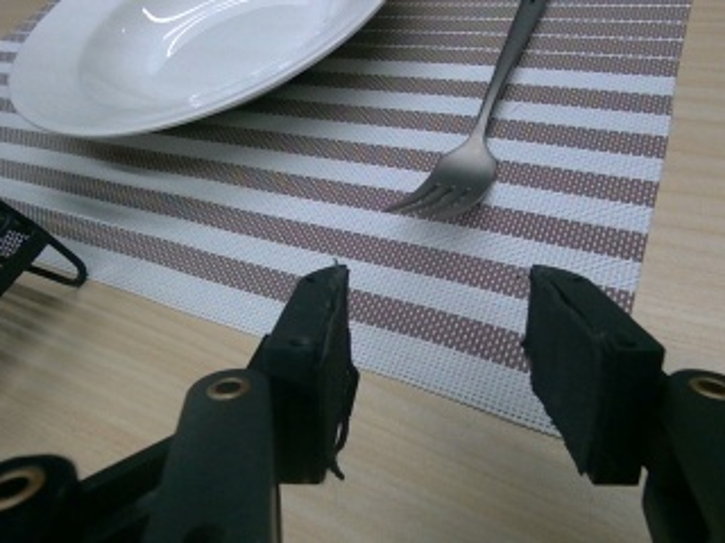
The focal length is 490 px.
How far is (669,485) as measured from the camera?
0.061m

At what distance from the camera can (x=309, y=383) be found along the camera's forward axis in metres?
0.072

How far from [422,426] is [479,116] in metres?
0.125

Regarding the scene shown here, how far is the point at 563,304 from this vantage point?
0.080m

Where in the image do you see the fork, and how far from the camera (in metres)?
(476,145), 0.189 metres

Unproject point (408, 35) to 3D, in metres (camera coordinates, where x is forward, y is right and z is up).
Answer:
(0.248, 0.024, 0.120)

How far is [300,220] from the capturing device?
0.195 m

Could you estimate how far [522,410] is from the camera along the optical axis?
0.433ft

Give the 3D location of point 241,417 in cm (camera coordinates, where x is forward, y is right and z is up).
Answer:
(6.4, -1.5, -1.9)

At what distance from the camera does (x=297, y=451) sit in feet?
0.248

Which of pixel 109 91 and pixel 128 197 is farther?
pixel 109 91

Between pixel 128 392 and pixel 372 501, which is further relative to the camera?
pixel 128 392

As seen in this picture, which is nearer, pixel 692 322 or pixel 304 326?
pixel 304 326

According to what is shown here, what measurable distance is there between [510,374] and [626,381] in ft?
0.242

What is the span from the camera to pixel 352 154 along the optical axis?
0.683 ft

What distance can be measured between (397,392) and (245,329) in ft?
0.195

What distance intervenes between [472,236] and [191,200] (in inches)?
4.90

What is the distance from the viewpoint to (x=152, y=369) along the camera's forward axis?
0.174 metres
